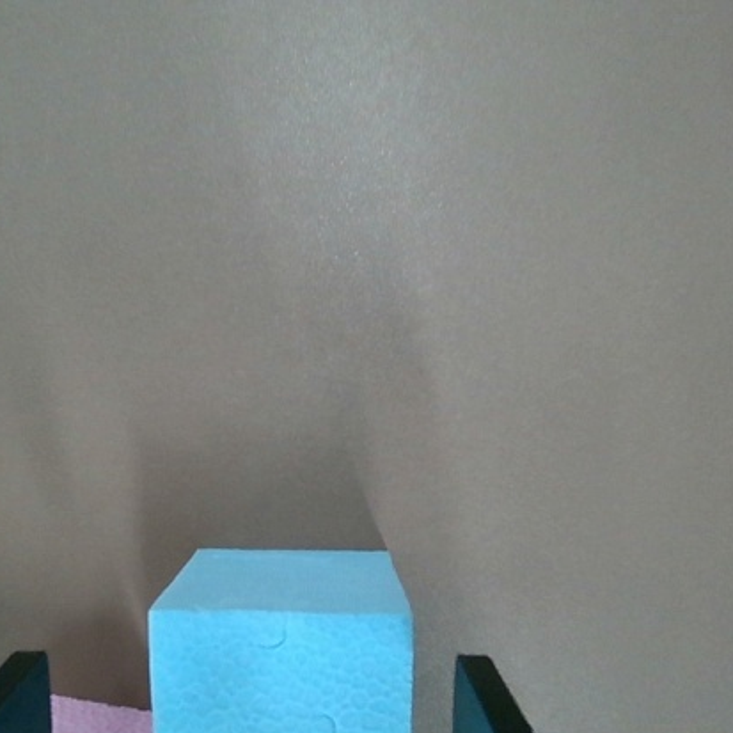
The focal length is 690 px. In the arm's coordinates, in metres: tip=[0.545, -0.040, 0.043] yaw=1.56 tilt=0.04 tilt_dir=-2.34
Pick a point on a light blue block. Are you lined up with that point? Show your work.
Light blue block: at (279, 646)
Spot straight below the gripper: (251, 693)
Offset right in the picture: about 0.008 m
Offset up in the picture: about 0.016 m
Picture right, in the arm's axes = (cos(yaw), sin(yaw)) = (cos(1.56), sin(1.56)) = (0.011, 1.000)
Picture up, in the arm's axes = (-sin(yaw), cos(yaw)) = (-1.000, 0.011)
Move = offset right * picture right + offset up * picture up = 0.008 * (0.011, 1.000) + 0.016 * (-1.000, 0.011) = (-0.016, 0.008) m
New position = tip + move = (0.545, -0.040) + (-0.016, 0.008) = (0.529, -0.032) m
Distance to move = sqrt((-0.016)^2 + 0.008^2) = 0.018 m
Lined up (within 0.02 m)? 0.018 < 0.02, so yes
